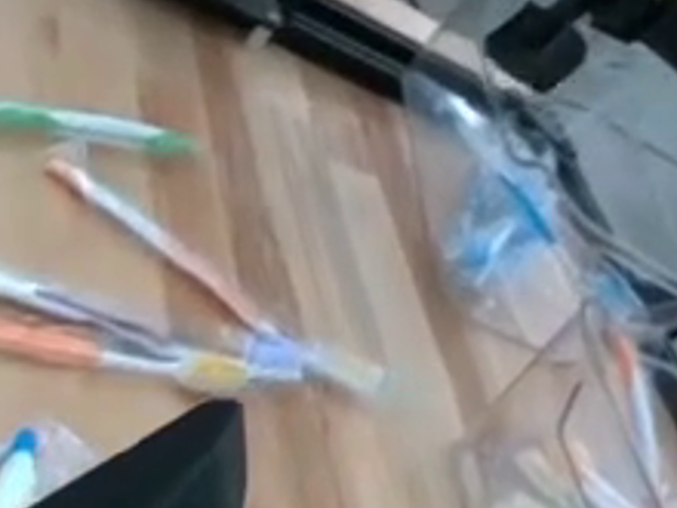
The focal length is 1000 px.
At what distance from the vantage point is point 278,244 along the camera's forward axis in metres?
0.531

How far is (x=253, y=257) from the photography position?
1.675ft

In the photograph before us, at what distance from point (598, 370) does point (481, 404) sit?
0.079 metres

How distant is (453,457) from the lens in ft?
1.650

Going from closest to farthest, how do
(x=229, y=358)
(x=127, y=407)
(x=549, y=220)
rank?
(x=127, y=407), (x=229, y=358), (x=549, y=220)

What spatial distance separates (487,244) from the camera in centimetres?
61.6

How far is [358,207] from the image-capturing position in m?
0.607

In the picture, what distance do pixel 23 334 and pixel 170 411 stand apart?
0.216ft

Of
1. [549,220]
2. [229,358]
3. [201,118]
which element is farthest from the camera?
[549,220]

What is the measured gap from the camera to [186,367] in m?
0.422

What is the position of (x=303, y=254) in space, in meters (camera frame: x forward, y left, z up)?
(0.541, 0.018, 0.000)

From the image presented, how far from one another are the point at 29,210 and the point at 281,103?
0.781 ft

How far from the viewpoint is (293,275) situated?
0.519 metres

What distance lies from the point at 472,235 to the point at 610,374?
155mm

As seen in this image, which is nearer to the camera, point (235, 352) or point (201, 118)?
point (235, 352)

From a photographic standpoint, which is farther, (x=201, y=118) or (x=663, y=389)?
(x=663, y=389)

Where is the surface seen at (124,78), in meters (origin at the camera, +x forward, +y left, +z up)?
(0.543, 0.114, 0.094)

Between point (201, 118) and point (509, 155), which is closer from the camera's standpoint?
point (201, 118)

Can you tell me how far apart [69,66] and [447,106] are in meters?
0.311

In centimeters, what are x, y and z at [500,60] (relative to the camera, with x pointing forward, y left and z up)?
(50.8, -8.3, 9.8)

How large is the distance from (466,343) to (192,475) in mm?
506

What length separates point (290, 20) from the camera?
682 millimetres

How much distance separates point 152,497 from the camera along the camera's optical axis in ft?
0.264
